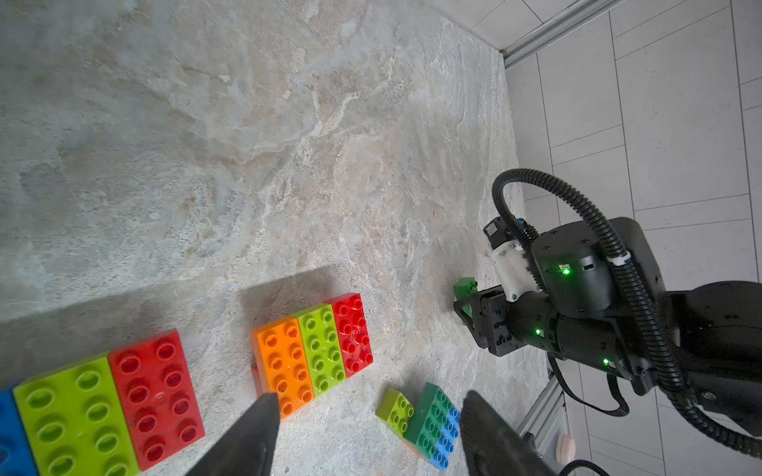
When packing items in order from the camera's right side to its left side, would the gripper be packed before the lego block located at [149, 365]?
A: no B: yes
B

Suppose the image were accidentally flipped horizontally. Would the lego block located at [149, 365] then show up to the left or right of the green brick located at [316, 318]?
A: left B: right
B

